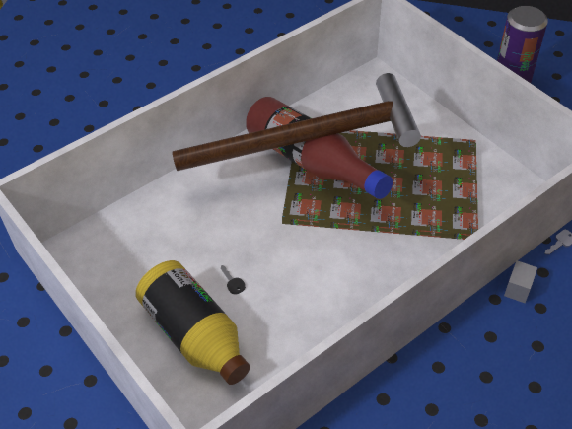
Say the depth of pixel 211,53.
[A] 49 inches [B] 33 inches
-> A
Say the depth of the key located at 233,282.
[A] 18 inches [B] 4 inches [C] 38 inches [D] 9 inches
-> C
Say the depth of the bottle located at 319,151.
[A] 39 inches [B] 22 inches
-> A
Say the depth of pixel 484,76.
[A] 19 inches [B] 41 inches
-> B
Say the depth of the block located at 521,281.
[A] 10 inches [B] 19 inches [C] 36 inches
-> C
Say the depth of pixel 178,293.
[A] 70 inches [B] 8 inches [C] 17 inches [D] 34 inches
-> D
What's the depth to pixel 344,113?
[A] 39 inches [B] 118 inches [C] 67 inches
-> A
